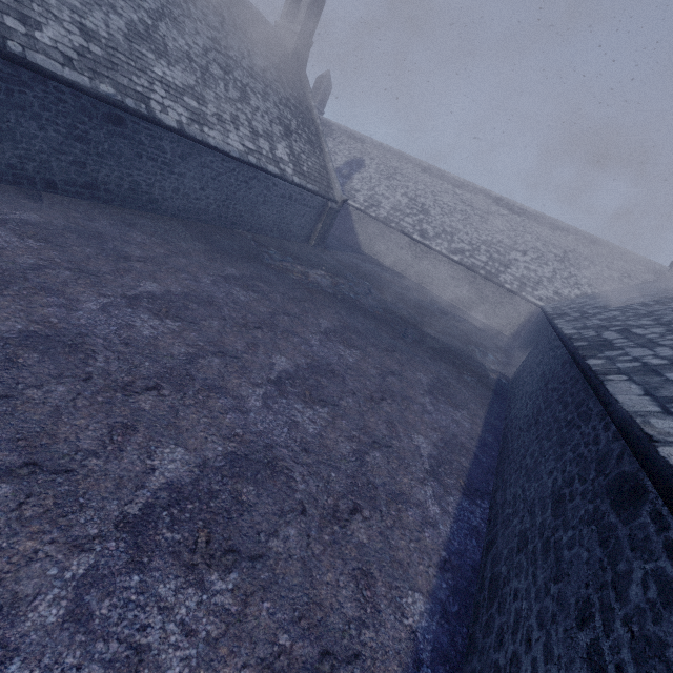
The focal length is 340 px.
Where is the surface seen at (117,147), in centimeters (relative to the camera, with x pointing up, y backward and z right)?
(555, -989, -644)

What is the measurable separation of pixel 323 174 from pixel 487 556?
62.6 ft

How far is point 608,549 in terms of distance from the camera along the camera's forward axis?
8.91ft

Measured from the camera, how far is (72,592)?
2652mm

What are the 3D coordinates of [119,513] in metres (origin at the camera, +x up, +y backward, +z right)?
(-1.73, -3.28, -2.11)

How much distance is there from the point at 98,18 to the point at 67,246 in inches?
280

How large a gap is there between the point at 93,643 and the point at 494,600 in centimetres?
386

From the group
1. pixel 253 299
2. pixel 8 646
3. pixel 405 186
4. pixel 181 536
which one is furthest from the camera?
pixel 405 186

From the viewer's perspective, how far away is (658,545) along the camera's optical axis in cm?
231

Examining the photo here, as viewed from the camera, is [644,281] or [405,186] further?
[405,186]

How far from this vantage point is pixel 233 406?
529cm

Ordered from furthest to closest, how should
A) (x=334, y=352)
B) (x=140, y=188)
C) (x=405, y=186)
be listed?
(x=405, y=186) > (x=140, y=188) > (x=334, y=352)

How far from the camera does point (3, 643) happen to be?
2289 millimetres

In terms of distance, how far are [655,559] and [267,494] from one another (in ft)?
11.8

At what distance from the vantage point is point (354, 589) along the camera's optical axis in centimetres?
367

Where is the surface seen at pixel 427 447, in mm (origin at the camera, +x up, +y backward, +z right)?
(-2236, -6781, 1833)

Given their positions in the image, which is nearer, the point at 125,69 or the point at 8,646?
the point at 8,646

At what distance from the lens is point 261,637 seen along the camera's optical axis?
294 cm

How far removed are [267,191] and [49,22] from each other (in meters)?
8.27

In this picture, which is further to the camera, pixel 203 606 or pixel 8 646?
pixel 203 606

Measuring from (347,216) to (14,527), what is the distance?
2926 centimetres

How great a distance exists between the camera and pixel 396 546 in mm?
4402

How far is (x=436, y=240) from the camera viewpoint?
86.5 feet
